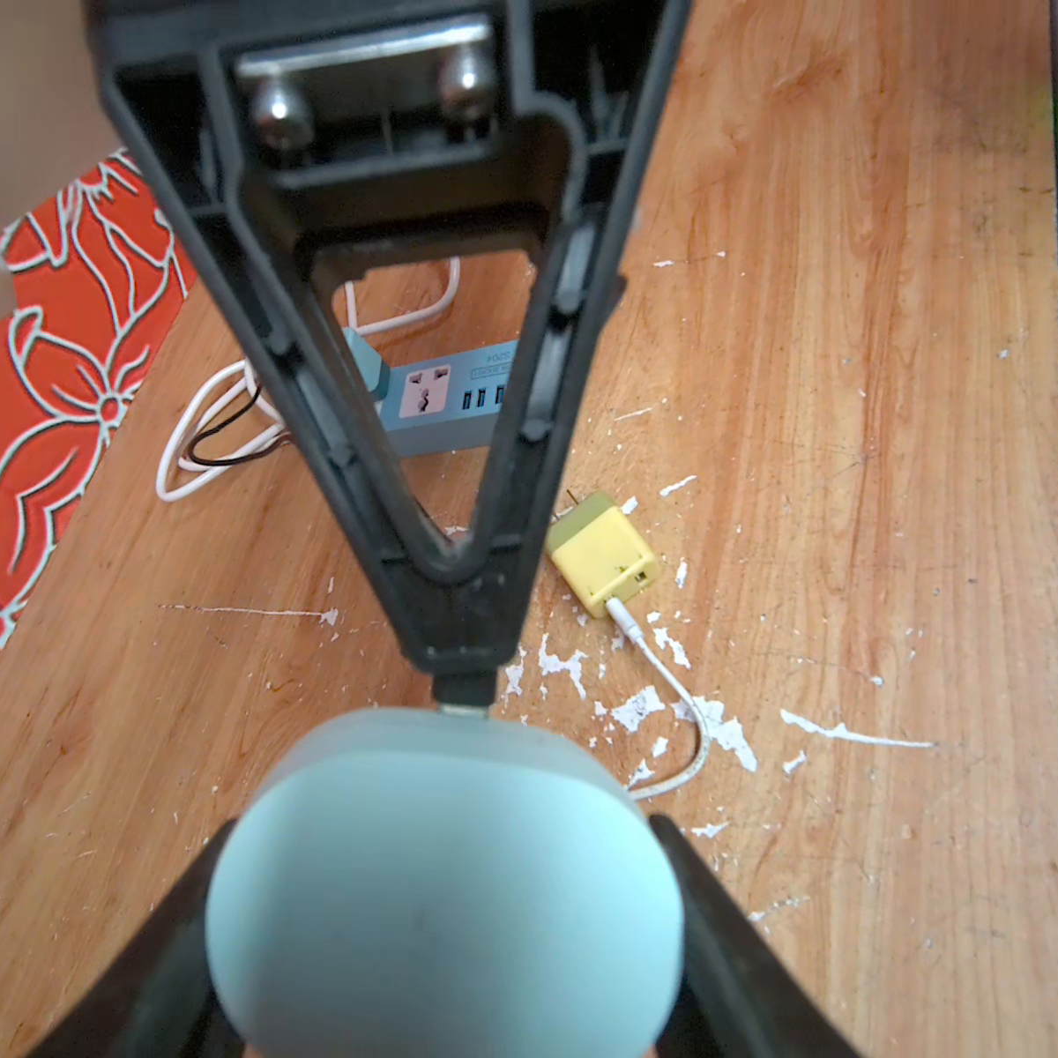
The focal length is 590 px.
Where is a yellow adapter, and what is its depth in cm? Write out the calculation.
Pixel: (603, 557)
Opposite edges: (567, 511), (633, 598)
Span in pixels = √((633 − 567)² + (598 − 511)²) = 109 px
Actual span ≈ 5.0 cm
Distance = focal length × actual span / span in pixels = 590 × 5.0 / 109 = 27.1 cm
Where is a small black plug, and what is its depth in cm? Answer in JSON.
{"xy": [458, 690], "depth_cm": 8.6}
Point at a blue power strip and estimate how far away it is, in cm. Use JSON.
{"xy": [443, 405], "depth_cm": 36.8}
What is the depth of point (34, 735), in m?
0.472
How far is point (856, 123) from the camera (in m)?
0.347
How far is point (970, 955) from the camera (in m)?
0.196
